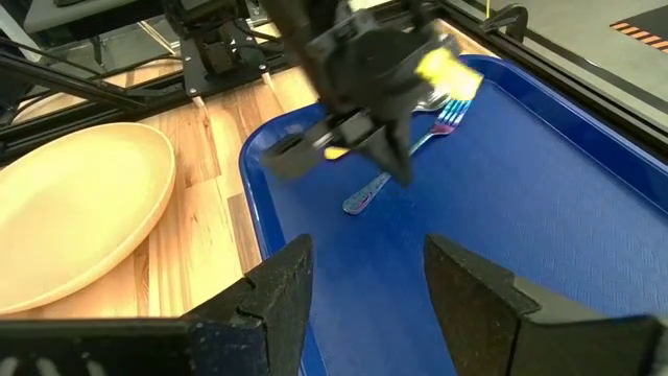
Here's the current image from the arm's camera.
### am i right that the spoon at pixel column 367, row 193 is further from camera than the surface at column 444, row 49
yes

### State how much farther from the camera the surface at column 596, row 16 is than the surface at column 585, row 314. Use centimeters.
197.3

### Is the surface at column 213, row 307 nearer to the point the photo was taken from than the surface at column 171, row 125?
yes

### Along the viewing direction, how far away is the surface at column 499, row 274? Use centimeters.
7.6

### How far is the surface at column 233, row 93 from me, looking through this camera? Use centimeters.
50.0

